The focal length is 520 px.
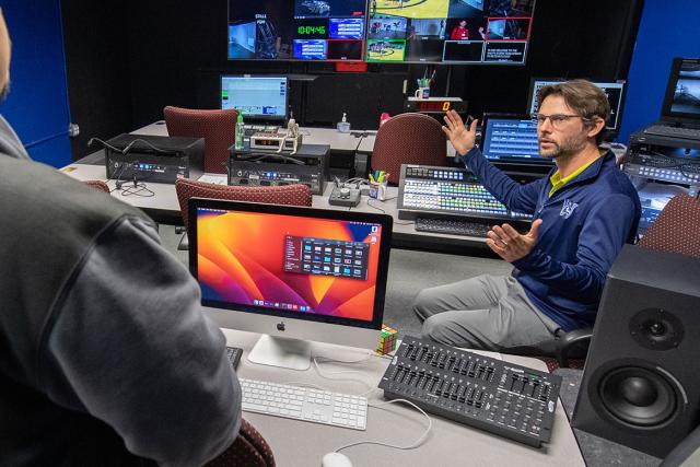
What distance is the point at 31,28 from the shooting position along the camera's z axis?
446 centimetres

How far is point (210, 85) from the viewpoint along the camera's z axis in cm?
529

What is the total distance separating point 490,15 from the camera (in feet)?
15.4

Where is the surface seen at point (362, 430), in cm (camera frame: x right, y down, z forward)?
(3, 42, 110)

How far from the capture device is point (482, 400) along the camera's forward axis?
1.14m

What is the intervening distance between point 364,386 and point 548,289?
3.13 feet

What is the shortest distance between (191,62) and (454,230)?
492 cm

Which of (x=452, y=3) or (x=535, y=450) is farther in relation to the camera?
(x=452, y=3)

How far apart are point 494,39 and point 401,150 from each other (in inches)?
79.2

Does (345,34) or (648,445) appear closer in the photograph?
(648,445)

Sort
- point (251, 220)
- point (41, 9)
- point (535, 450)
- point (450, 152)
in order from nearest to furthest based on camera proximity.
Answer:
1. point (535, 450)
2. point (251, 220)
3. point (450, 152)
4. point (41, 9)

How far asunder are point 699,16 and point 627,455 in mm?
4125

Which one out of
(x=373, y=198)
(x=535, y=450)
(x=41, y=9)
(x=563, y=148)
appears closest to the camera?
(x=535, y=450)

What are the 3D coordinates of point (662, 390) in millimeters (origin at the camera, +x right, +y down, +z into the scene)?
(630, 318, 1040)

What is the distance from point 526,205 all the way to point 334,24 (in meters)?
3.34

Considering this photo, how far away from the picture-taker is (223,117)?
11.3 ft

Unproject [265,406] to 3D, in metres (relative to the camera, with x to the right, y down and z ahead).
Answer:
(-0.19, 0.38, 1.14)

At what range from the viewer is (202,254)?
4.32 feet

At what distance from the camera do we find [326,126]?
4836mm

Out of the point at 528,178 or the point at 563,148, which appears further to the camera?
the point at 528,178

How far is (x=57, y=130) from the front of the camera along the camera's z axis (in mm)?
4945

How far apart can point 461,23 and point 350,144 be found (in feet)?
6.01

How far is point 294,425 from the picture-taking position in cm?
110
